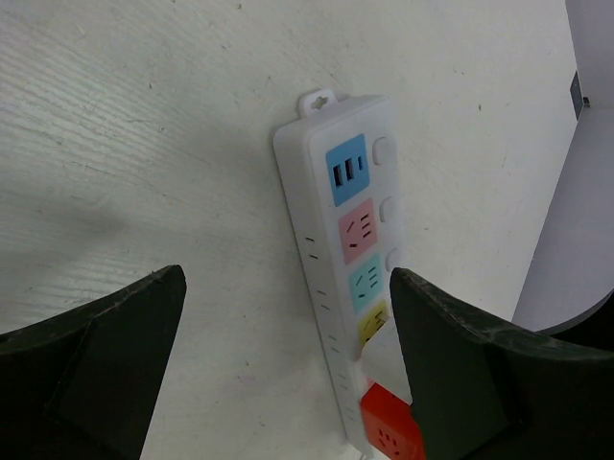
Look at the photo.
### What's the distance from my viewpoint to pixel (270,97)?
It's about 8.1 in away.

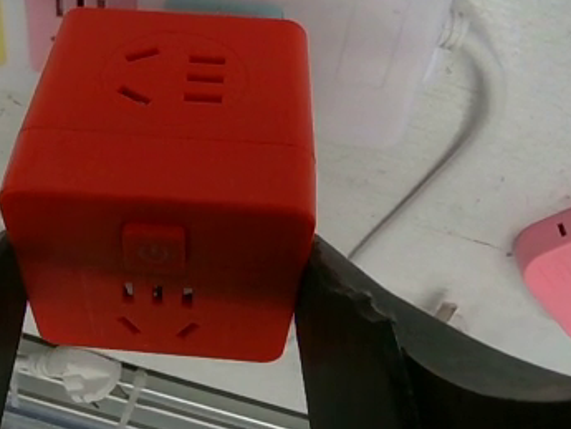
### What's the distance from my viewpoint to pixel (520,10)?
It's about 8.3 in away.

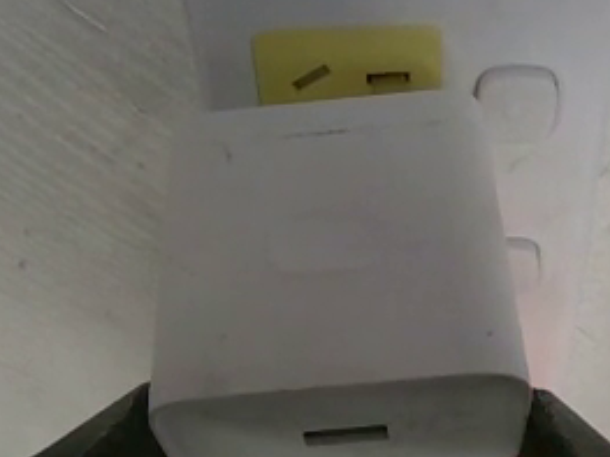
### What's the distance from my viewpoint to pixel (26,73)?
It's about 8.3 in away.

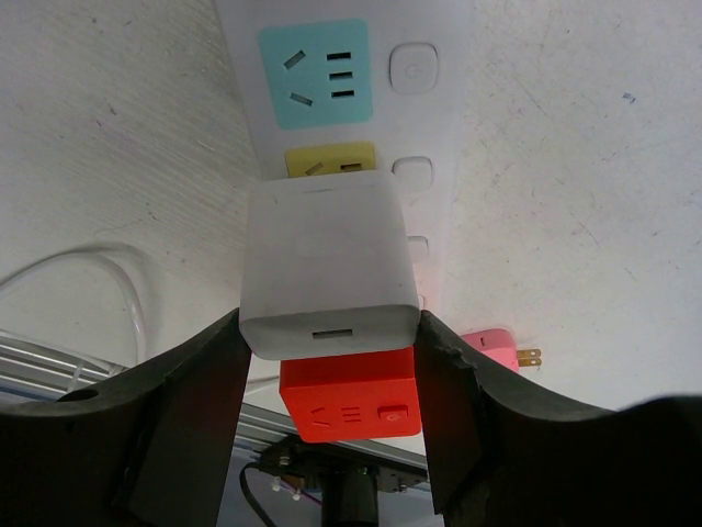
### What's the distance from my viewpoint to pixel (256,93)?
It's about 5.6 in away.

